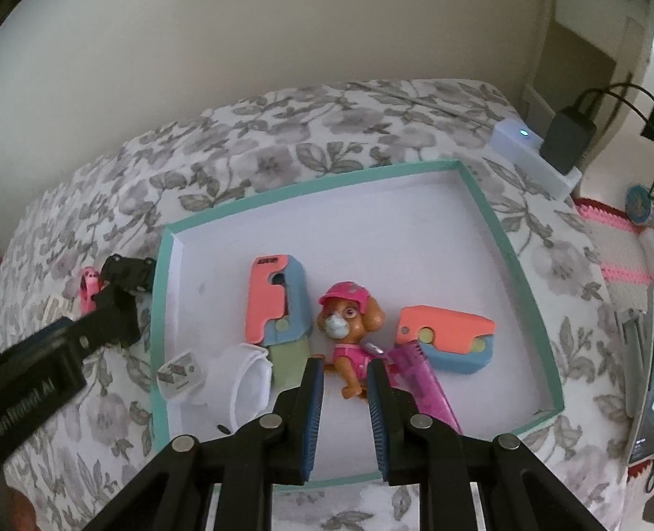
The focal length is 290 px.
I need to know if the point at <307, 504> is closer than 3.2 inches to the camera. (yes/no) No.
I need to know if the point at <446, 118> is closer than 20 inches to the camera. (yes/no) Yes.
I need to know if the point at <420, 436> is closer than 6 inches to the camera. (yes/no) Yes.
I need to know if the point at <282, 329> is closer than 4 inches to the camera. (yes/no) No.
I need to know if the point at <392, 400> is closer than 7 inches to the camera. (yes/no) Yes.
I need to know if the point at <540, 451> is closer than 3 inches to the camera. (yes/no) No.
What's the depth to the point at <138, 95>? Around 15.9 inches.
